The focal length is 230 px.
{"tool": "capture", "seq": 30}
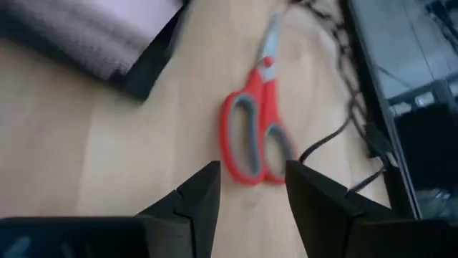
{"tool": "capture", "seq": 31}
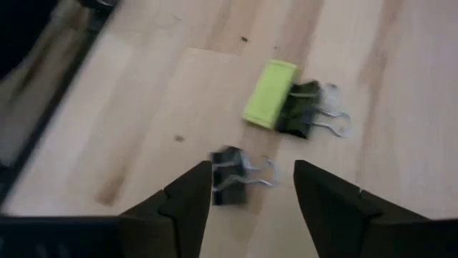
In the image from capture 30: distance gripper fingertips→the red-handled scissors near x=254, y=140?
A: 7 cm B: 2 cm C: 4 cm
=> A
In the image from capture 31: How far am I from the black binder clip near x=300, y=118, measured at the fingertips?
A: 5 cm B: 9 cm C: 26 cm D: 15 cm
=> A
